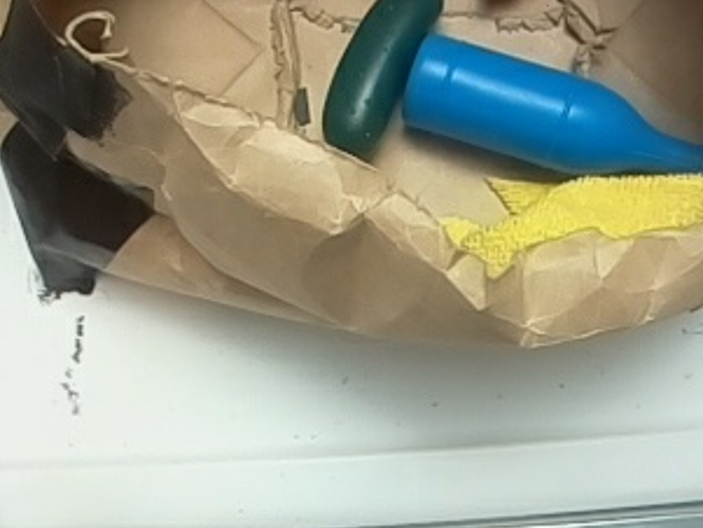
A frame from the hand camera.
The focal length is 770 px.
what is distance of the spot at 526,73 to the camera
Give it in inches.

Roughly 10.4 in

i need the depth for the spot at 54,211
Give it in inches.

Roughly 10.1 in

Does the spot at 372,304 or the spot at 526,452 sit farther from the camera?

The spot at 526,452

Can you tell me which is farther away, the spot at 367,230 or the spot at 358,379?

The spot at 358,379

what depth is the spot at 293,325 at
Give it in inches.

Roughly 11.1 in

